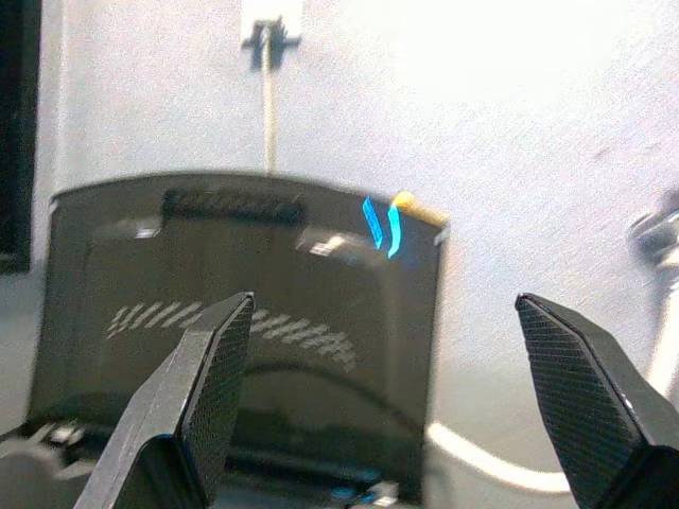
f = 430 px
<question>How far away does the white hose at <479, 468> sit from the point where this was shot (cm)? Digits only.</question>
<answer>36.9</answer>
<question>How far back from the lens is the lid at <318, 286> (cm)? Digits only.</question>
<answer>41.3</answer>
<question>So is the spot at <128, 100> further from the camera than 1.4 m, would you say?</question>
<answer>no</answer>
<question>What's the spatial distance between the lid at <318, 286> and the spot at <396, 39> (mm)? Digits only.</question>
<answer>347</answer>
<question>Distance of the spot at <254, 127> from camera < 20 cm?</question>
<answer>no</answer>
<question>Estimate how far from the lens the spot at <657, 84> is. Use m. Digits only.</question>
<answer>0.514</answer>
